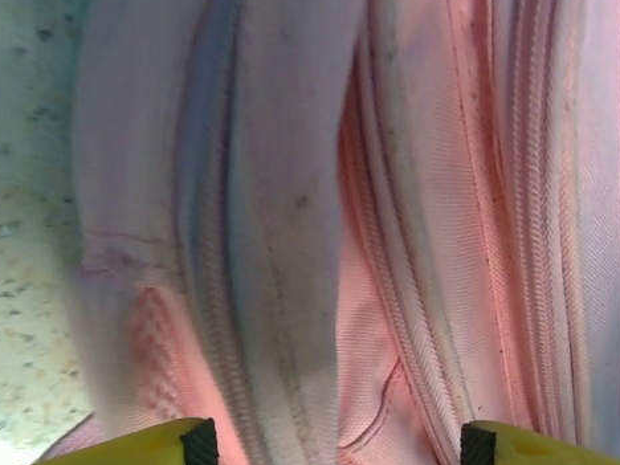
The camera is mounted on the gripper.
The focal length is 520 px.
Q1. What is the direct line distance between the spot at (x=94, y=277) and the spot at (x=141, y=16)?
(a) 61 millimeters
(b) 33 millimeters
A1. (a) 61 millimeters

Q2. If you measured straight from the spot at (x=125, y=364) to the spot at (x=76, y=457) with a ruler, what would you get?
(a) 30 millimeters
(b) 51 millimeters
A2. (b) 51 millimeters

Q3. I'd like the distance from the camera to the spot at (x=125, y=364).
(a) 265 millimeters
(b) 57 millimeters
(c) 574 millimeters
(d) 123 millimeters
A3. (d) 123 millimeters

Q4. How far from the camera would you say the spot at (x=464, y=435) is?
(a) 130 millimeters
(b) 59 millimeters
(c) 88 millimeters
A4. (c) 88 millimeters

Q5. camera to the spot at (x=76, y=457) longer than camera to the spot at (x=13, y=115)?
(a) No
(b) Yes
A5. (a) No

